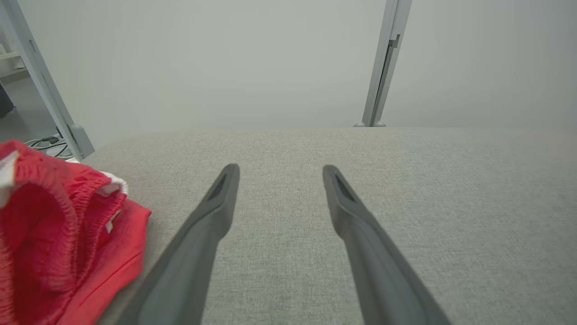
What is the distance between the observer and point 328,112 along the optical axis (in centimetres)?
69.4

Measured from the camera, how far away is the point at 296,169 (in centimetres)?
29.3

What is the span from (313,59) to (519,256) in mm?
575

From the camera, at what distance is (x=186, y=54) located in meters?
0.596

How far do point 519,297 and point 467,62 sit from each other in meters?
0.695

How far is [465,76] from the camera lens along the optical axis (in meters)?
0.641

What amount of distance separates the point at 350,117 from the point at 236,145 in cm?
46.3

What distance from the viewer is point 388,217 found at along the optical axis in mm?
223

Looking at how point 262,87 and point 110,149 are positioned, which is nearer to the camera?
point 110,149

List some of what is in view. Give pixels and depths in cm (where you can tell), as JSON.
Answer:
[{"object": "slanted grey frame leg", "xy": [40, 90]}, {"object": "post", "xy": [383, 68], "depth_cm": 63.8}, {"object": "garment", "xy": [54, 234], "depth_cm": 13.6}]

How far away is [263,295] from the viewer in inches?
6.53

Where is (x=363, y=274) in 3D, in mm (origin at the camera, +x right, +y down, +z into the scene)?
(22, 34, 63)

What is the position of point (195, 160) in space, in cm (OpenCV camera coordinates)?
(-13.2, 0.6, 31.8)

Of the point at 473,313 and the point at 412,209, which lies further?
the point at 412,209

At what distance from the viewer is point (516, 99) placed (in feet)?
2.224

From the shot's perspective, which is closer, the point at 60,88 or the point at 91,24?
the point at 91,24

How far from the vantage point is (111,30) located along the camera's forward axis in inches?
21.92

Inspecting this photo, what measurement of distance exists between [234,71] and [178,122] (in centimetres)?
25.3
